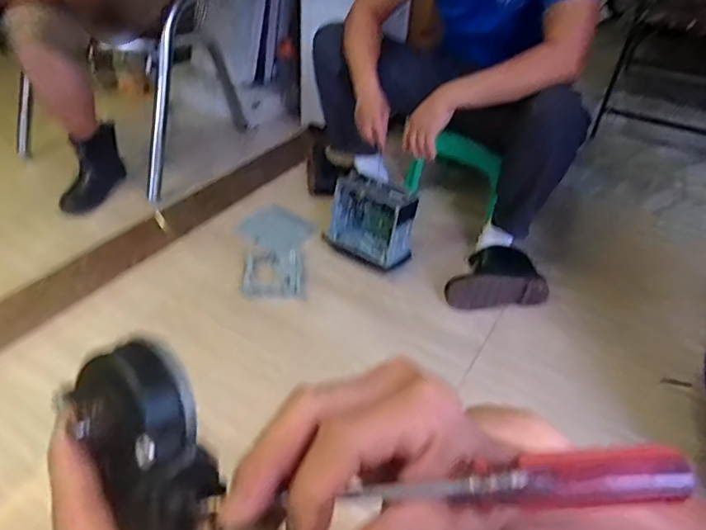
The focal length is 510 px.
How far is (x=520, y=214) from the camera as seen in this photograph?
4.398ft

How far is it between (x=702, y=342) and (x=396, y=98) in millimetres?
892

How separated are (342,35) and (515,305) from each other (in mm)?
735

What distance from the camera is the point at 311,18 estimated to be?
4.956 ft

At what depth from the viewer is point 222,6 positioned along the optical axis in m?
1.630

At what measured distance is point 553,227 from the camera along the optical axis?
4.894 feet

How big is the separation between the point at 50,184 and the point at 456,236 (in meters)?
1.093

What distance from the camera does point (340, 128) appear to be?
1385 mm

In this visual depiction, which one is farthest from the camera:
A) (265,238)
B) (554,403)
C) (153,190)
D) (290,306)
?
(153,190)

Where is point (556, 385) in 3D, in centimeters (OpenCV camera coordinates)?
(41.3, 24.5, 103.0)

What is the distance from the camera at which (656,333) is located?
1081mm

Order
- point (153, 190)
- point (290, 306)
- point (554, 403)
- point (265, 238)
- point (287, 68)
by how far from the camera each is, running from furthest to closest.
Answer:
point (287, 68) > point (153, 190) > point (265, 238) > point (290, 306) > point (554, 403)

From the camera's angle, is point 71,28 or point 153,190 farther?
point 153,190

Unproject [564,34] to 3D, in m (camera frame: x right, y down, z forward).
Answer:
(0.370, -0.403, 0.888)

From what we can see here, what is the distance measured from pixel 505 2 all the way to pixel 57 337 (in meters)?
1.110

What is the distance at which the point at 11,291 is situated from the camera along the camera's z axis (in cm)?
112.6

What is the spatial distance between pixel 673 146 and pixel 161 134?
1.408m

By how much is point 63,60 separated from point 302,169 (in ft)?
2.062

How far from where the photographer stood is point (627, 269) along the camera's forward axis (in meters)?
1.444

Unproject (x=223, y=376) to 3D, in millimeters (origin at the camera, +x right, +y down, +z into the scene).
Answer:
(-238, 205, 936)

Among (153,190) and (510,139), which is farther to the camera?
(153,190)

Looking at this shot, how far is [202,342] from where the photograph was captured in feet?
3.374
